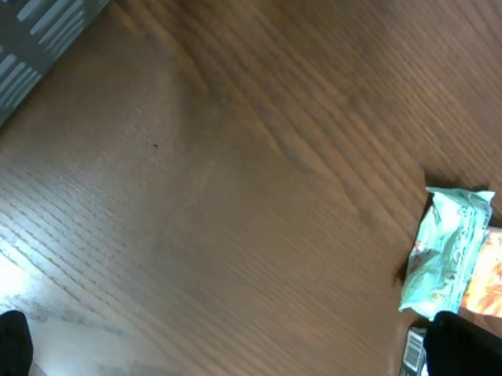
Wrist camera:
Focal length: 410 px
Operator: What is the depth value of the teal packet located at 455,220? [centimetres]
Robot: 33.0 centimetres.
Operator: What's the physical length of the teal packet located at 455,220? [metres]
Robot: 0.109 metres.
